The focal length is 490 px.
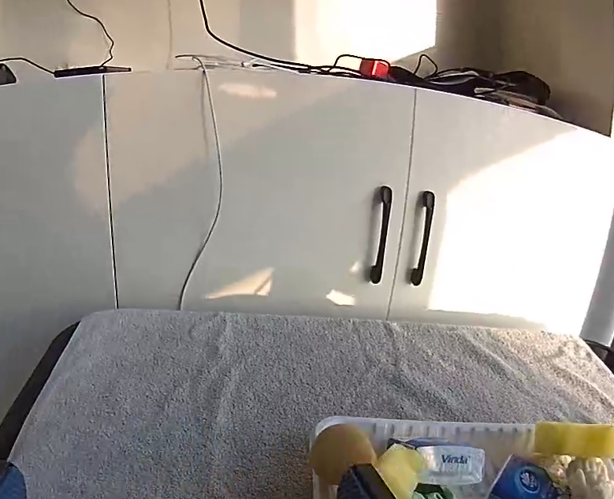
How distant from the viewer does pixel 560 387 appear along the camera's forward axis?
0.496 meters

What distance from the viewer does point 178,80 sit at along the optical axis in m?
0.542

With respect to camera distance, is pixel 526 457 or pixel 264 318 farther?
pixel 264 318

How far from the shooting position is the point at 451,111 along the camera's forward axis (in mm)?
604

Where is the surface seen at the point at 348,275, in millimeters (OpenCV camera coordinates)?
(57, 34, 657)

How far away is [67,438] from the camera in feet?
1.074

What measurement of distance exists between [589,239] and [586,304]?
11.7 cm

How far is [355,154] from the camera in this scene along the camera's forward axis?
0.604 m

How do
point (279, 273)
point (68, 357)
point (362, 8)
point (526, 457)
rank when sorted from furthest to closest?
point (362, 8) > point (279, 273) > point (68, 357) > point (526, 457)

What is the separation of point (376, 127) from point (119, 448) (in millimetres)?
467

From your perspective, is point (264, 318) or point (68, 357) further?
point (264, 318)

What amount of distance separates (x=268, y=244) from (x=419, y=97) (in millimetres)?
277

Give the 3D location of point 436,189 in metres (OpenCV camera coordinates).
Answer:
(0.175, -0.083, 0.636)

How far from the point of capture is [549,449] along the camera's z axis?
320mm

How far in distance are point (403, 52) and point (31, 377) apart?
91.2 cm

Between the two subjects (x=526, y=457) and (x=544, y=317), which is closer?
(x=526, y=457)

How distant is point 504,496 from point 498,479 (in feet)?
0.046

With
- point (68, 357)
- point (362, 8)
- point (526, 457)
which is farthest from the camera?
point (362, 8)

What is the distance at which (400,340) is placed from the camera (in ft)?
1.823

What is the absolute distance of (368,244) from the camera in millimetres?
646

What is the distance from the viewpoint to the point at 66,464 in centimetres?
30.2

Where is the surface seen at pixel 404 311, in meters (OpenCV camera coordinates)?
(0.142, 0.084, 0.689)

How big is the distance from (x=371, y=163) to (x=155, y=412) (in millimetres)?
398
